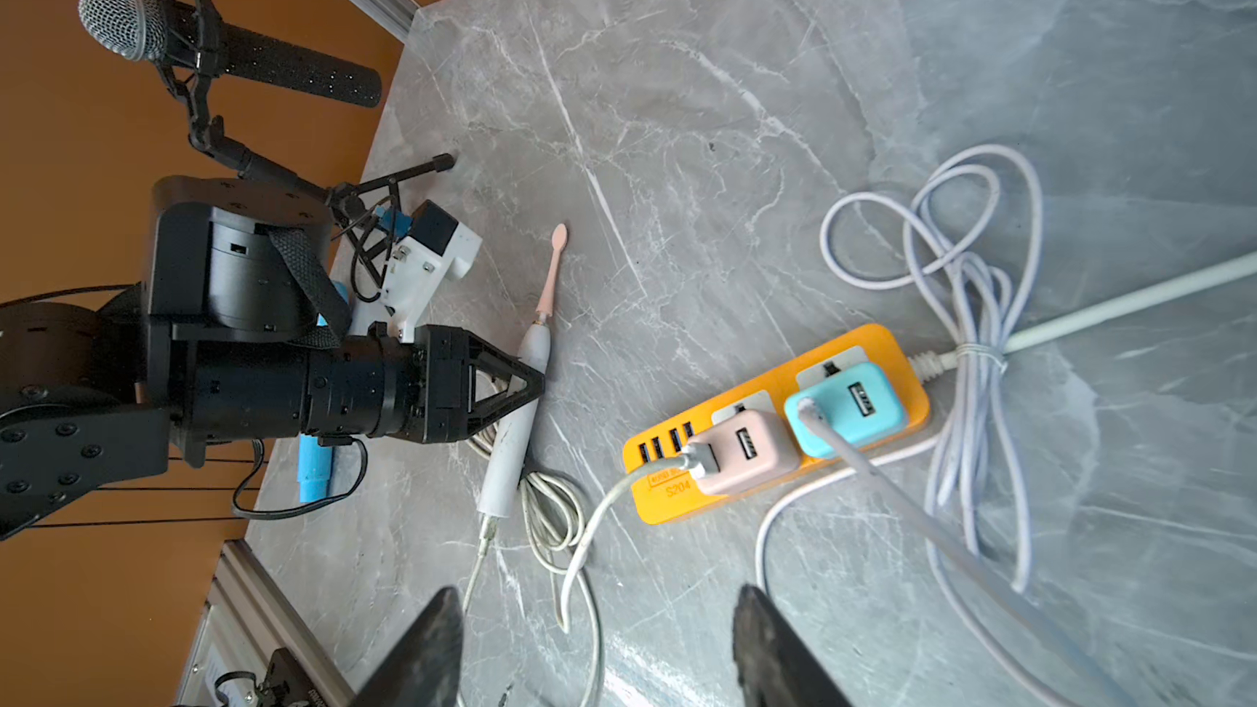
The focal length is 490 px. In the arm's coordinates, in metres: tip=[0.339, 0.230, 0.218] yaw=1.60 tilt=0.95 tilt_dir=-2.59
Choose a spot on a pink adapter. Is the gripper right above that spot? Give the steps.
Pink adapter: pixel (744, 447)
Going straight down, the gripper lands at: (826, 549)
Offset right in the picture ≈ -0.014 m
Offset up in the picture ≈ 0.042 m
Picture right, in the arm's axes = (cos(yaw), sin(yaw)) = (cos(1.60), sin(1.60)) = (-0.029, 1.000)
Picture up, in the arm's axes = (-sin(yaw), cos(yaw)) = (-1.000, -0.029)
Move = offset right × picture right + offset up × picture up = -0.014 × (-0.029, 1.000) + 0.042 × (-1.000, -0.029) = (-0.042, -0.015) m
Goal = tip + move = (0.339, 0.230) + (-0.042, -0.015) = (0.297, 0.215) m
Distance to move = √((-0.042)² + (-0.015)²) = 0.045 m
Lined up (within 0.02 m)? 0.045 ≥ 0.02, so no
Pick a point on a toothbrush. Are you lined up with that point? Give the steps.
Toothbrush: pixel (514, 430)
Going straight down, the gripper lands at: (826, 549)
Offset right in the picture ≈ -0.208 m
Offset up in the picture ≈ 0.070 m
Picture right, in the arm's axes = (cos(yaw), sin(yaw)) = (cos(1.60), sin(1.60)) = (-0.029, 1.000)
Picture up, in the arm's axes = (-sin(yaw), cos(yaw)) = (-1.000, -0.029)
Move = offset right × picture right + offset up × picture up = -0.208 × (-0.029, 1.000) + 0.070 × (-1.000, -0.029) = (-0.064, -0.210) m
Goal = tip + move = (0.339, 0.230) + (-0.064, -0.210) = (0.275, 0.020) m
Distance to move = √((-0.064)² + (-0.210)²) = 0.220 m
Lined up (within 0.02 m)? 0.220 ≥ 0.02, so no
